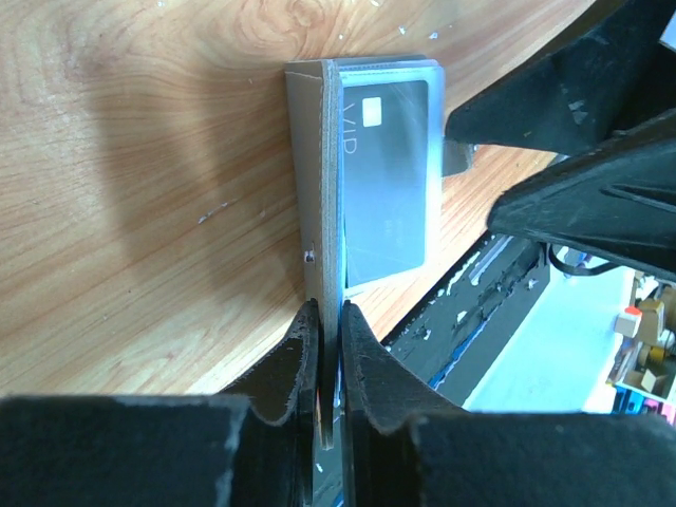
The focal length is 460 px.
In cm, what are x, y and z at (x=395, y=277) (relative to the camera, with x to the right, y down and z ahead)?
(2.7, 1.1, 21.6)

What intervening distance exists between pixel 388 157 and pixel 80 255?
12.2 centimetres

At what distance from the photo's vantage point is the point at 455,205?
0.916 ft

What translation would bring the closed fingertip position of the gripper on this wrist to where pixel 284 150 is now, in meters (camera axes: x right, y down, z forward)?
(-0.018, -0.058, 0.023)

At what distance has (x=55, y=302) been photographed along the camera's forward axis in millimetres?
127

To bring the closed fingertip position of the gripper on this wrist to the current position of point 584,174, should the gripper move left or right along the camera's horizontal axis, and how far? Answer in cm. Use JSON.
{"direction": "right", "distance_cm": 7.7}

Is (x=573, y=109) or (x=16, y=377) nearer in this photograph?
(x=16, y=377)

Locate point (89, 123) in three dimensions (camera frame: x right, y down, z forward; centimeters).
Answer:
(-6.7, -3.5, 12.2)

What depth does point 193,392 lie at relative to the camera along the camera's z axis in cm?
16.9

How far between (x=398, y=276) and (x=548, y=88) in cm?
10.3

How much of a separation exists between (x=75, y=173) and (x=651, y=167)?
0.166 metres

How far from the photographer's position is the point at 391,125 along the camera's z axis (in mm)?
190

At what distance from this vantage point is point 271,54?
159 mm

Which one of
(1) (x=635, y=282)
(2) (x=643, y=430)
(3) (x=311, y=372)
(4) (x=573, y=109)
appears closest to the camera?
(2) (x=643, y=430)

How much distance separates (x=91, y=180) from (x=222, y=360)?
0.083 metres

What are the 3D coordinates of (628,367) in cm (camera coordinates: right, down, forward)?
(261.8, 102.4, 407.7)

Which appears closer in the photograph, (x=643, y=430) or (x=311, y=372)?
(x=643, y=430)

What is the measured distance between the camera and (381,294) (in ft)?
0.798

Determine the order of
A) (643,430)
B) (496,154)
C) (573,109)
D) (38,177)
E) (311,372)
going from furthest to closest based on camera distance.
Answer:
(496,154) → (573,109) → (38,177) → (311,372) → (643,430)

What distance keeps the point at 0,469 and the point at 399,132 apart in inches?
7.15

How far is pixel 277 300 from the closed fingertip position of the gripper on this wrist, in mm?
46

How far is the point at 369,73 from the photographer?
0.176 m

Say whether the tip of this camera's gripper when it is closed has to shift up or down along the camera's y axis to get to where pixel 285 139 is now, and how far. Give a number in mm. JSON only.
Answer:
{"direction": "up", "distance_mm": 62}

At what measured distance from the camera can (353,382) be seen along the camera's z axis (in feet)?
0.277

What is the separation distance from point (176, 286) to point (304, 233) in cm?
5.7

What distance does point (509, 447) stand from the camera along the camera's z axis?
3.3cm

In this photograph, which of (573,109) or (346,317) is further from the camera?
(573,109)
